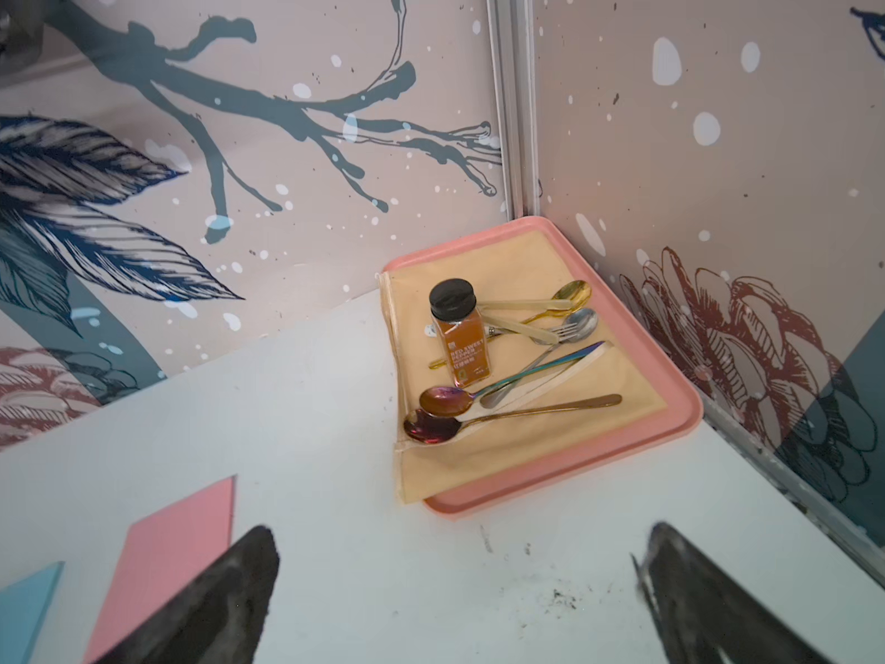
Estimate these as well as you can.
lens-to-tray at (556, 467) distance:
33.1 centimetres
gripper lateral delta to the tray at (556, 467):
right by 8.1 centimetres
